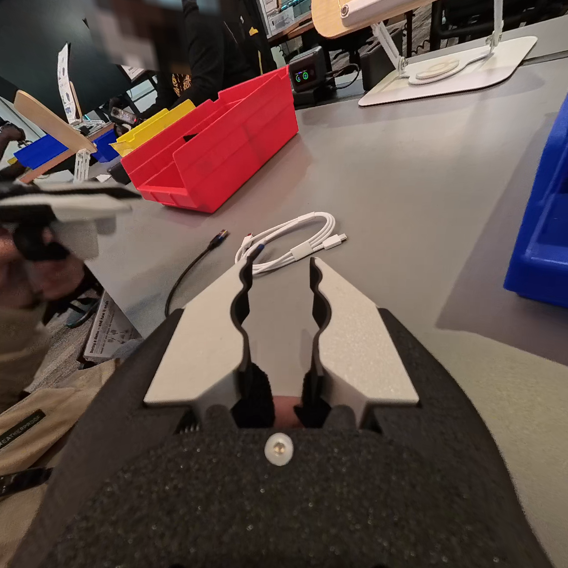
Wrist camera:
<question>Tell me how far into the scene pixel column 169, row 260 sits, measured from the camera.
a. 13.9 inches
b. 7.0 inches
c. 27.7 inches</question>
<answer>a.</answer>
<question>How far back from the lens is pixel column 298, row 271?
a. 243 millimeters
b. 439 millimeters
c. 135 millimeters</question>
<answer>a.</answer>
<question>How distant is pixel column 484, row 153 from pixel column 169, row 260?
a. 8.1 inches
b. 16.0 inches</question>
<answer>b.</answer>
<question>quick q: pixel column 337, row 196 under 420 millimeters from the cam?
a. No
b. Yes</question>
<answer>b.</answer>
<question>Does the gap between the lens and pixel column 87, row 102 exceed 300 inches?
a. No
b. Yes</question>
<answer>a.</answer>
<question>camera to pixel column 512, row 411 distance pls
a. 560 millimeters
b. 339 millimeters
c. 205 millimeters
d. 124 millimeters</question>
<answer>d.</answer>
